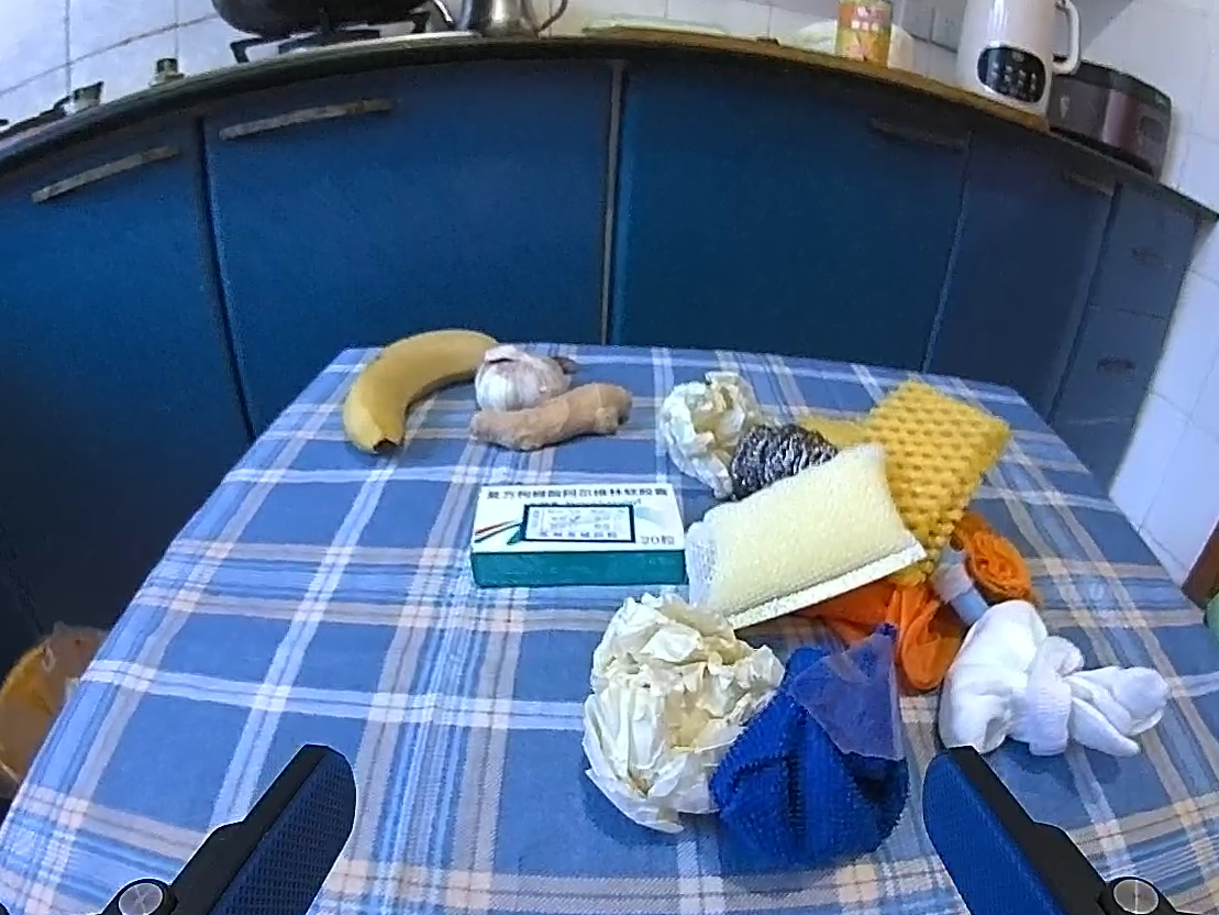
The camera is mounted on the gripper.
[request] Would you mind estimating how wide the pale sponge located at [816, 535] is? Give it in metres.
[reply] Around 0.048 m
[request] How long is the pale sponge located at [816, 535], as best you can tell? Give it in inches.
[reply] Around 3.3 in
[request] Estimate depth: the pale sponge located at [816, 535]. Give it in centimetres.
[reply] Around 24.5 cm
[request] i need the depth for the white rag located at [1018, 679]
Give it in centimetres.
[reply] Around 21.4 cm
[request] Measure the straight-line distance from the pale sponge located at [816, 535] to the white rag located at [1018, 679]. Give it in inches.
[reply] Around 3.7 in
